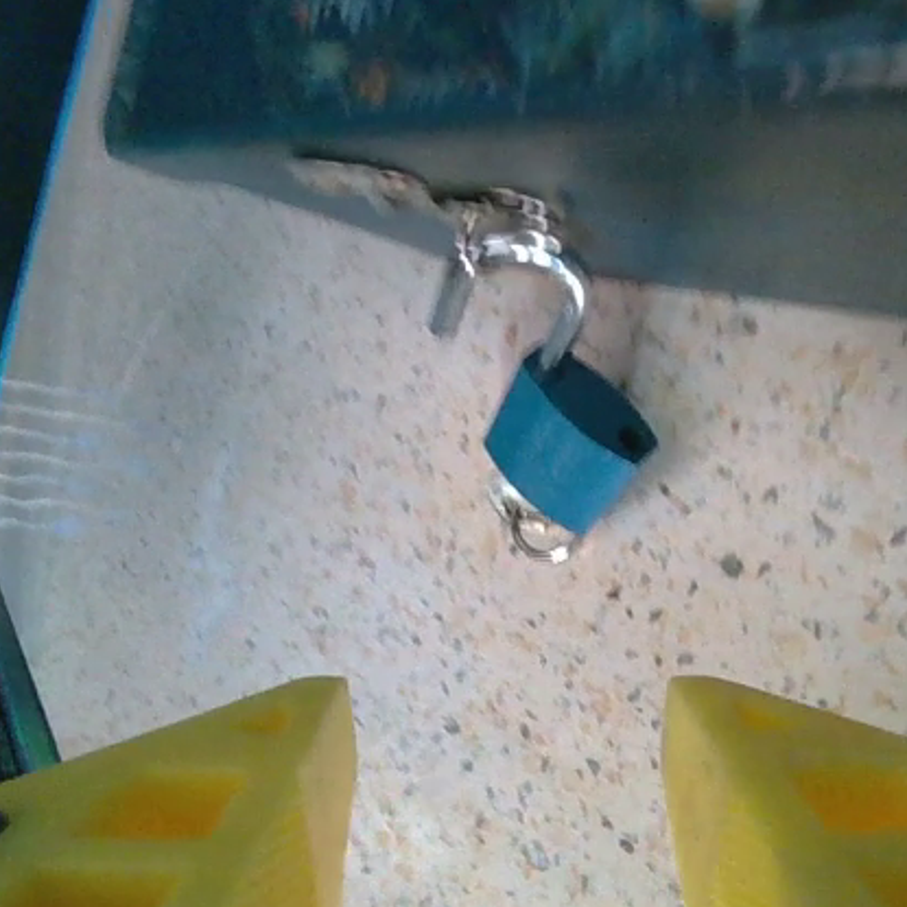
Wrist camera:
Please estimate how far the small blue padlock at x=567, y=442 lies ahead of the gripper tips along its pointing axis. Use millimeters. About 44 mm.
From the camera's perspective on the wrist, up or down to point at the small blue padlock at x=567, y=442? Up.
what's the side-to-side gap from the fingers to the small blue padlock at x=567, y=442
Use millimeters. 9 mm to the right.
